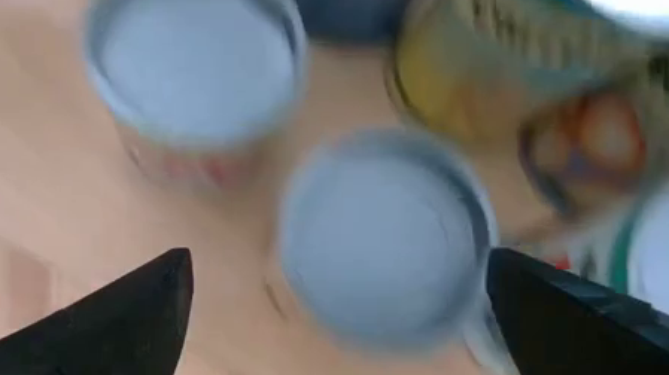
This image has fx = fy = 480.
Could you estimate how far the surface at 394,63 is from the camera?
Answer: 210 millimeters
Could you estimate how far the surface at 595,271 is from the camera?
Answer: 132 millimeters
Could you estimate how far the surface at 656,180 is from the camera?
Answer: 171 millimeters
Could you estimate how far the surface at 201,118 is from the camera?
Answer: 132 millimeters
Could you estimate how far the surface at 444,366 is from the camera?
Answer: 189 millimeters
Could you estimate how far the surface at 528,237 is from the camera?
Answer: 212 millimeters
